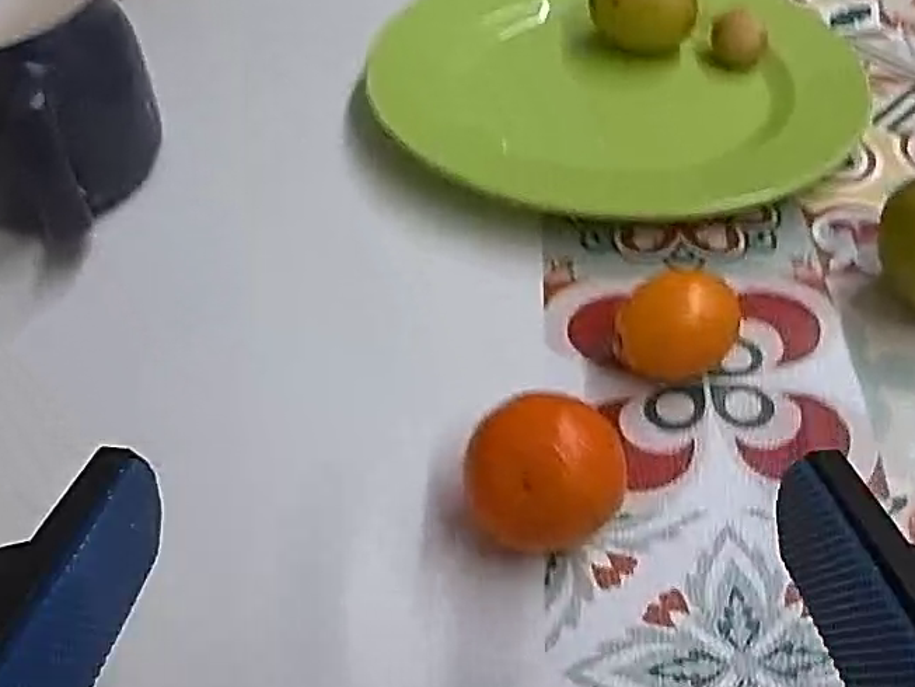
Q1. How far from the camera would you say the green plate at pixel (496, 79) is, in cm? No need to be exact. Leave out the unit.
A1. 39

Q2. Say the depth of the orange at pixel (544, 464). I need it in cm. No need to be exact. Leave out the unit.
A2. 20

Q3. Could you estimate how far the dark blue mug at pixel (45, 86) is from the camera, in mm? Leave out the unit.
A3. 287

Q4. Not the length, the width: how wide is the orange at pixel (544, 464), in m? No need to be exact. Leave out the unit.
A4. 0.04

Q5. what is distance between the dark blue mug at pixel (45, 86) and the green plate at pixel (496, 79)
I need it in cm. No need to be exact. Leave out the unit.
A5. 20

